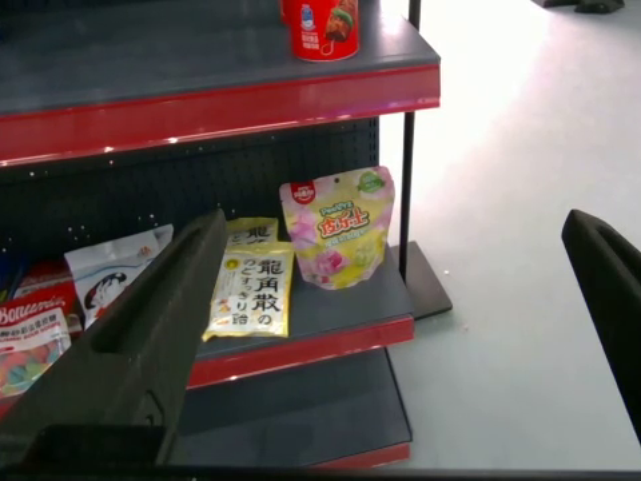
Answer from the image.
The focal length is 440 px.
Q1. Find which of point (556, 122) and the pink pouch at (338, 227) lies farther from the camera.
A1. Point (556, 122)

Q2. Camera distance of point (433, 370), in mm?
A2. Approx. 1227 mm

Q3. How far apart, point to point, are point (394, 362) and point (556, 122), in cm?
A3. Approx. 157.2 cm

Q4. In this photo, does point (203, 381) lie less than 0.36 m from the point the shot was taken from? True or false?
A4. False

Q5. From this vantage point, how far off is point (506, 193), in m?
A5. Approx. 1.755 m

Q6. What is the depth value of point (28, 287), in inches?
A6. Approx. 31.1 in

